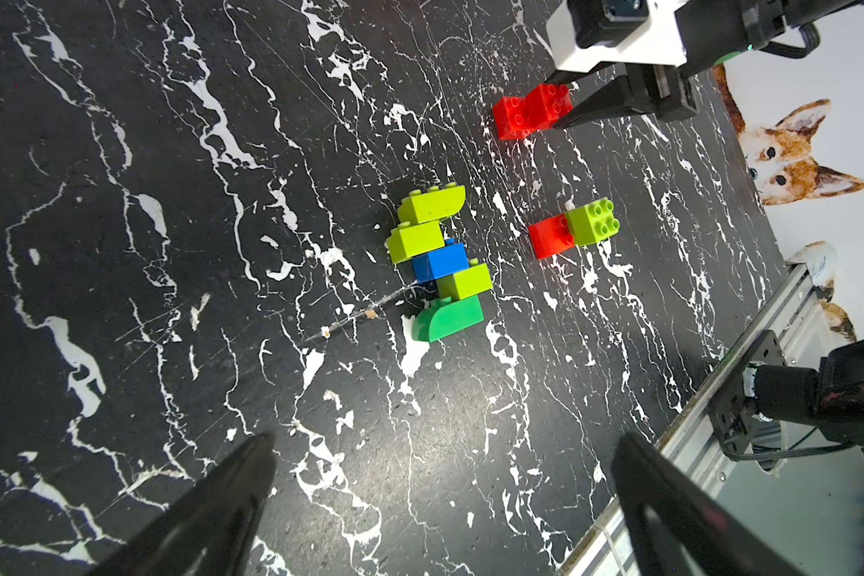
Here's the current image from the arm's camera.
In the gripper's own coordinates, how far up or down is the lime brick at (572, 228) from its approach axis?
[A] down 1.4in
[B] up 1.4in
A
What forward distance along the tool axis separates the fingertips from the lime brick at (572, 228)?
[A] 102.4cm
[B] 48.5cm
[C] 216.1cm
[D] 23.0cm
D
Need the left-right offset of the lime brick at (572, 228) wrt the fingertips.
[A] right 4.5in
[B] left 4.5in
A
